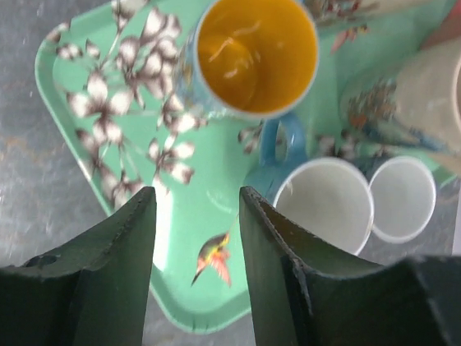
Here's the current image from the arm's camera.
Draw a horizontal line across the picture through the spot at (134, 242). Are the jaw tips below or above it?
In the picture, the jaw tips are above the spot at (134, 242).
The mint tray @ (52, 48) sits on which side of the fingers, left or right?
Hmm, left.
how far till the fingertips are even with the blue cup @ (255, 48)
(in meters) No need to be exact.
Still 0.18 m.
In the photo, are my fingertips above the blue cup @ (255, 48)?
No.
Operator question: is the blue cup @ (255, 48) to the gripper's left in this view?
no
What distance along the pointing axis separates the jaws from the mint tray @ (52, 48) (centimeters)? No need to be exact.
Approx. 18 cm.
